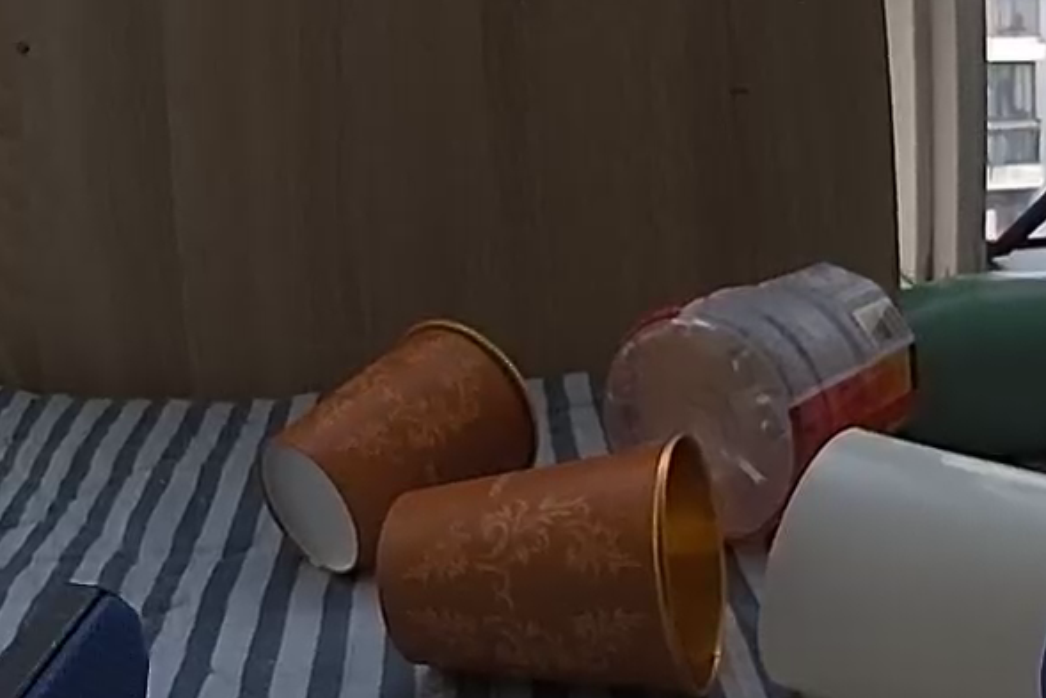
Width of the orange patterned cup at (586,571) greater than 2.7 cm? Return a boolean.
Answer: true
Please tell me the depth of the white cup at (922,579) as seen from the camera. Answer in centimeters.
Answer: Depth: 24.3 cm.
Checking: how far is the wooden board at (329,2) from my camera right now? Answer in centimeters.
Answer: About 53.8 cm.
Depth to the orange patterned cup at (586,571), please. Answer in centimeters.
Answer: It's roughly 26.9 cm from the lens.
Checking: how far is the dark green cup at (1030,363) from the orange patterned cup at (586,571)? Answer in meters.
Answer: The distance is about 0.228 m.
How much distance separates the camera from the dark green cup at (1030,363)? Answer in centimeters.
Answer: Its depth is about 41.0 cm.
